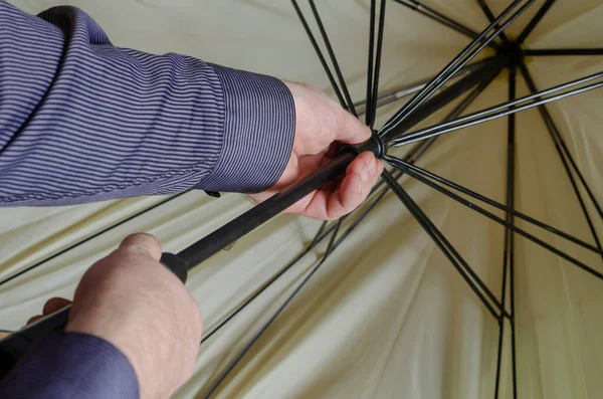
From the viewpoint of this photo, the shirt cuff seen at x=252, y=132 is 62 centimetres away.
